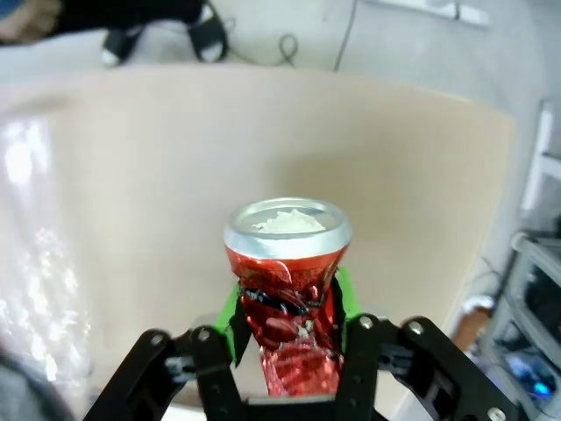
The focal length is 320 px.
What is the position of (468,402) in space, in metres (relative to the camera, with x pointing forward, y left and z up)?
(0.065, -0.050, -0.050)

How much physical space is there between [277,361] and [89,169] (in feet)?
0.562

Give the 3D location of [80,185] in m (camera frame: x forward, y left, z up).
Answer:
(0.194, 0.142, 0.022)

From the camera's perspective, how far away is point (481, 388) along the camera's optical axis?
0.068 m

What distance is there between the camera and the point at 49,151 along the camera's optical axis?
0.603 feet

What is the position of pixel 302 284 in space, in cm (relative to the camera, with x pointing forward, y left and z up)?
(11.9, -0.8, -2.6)

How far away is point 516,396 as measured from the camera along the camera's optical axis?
0.906 metres

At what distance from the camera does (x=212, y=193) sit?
19.5 centimetres

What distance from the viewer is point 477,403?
63mm

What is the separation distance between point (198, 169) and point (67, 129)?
100 millimetres

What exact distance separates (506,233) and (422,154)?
1.318m

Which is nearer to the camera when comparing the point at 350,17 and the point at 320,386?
the point at 320,386

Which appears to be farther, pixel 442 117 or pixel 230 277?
pixel 230 277

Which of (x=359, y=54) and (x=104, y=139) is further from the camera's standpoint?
(x=359, y=54)

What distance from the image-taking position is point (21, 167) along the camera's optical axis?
18.8cm

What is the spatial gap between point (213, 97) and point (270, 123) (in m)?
0.036

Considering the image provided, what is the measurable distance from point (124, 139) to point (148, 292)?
0.388 ft

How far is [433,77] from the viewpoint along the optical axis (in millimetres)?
915

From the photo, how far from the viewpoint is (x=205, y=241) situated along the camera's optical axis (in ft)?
0.685

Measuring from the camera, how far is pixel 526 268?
1.041 meters

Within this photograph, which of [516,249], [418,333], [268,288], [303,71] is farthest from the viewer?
[516,249]

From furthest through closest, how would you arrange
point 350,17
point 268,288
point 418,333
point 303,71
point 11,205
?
point 350,17 > point 11,205 > point 303,71 > point 268,288 > point 418,333

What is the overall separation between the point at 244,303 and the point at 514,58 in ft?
4.404
